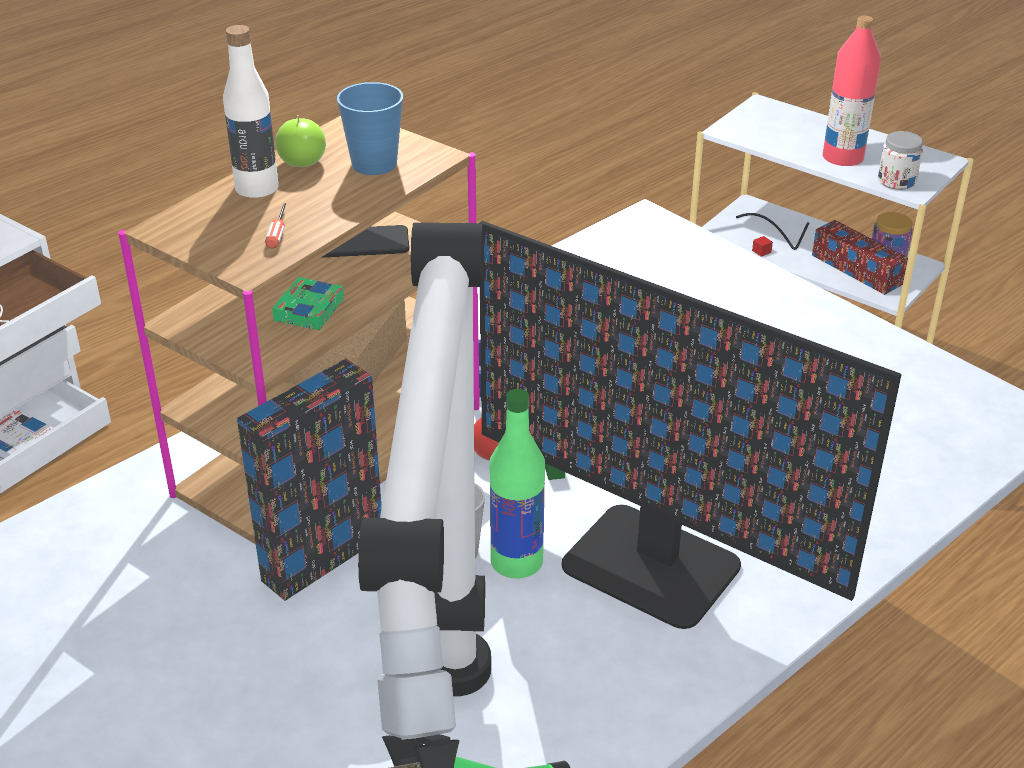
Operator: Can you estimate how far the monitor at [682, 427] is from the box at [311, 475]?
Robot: 50 cm
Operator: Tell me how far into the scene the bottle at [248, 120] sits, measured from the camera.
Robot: 188 cm
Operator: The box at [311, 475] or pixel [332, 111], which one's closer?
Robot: the box at [311, 475]
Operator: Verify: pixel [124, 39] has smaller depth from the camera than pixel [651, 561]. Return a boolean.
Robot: false
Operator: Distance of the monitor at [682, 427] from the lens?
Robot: 186 cm
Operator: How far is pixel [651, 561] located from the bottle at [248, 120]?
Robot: 83 cm
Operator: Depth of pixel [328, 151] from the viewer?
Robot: 205 cm
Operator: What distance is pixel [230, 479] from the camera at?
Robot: 217 cm
